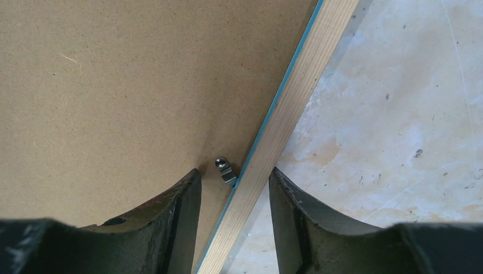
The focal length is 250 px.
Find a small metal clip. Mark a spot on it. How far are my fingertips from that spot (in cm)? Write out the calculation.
Where the fingertips would meet: at (235, 172), depth ≈ 14.9 cm
Small metal clip: at (225, 170), depth ≈ 15.4 cm
Forward = object depth - fingertip depth = 15.4 - 14.9 = 0.5 cm
Right of the fingertips ≈ -0.6 cm
Down from the fingertips ≈ -0.1 cm
Total distance = sqrt(forward^2 + right^2 + down^2) = sqrt(0.5^2 + (-0.6)^2 + (-0.1)^2) = 0.8 cm
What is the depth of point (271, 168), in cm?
15.2
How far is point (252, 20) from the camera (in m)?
0.122
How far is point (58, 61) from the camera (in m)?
0.133
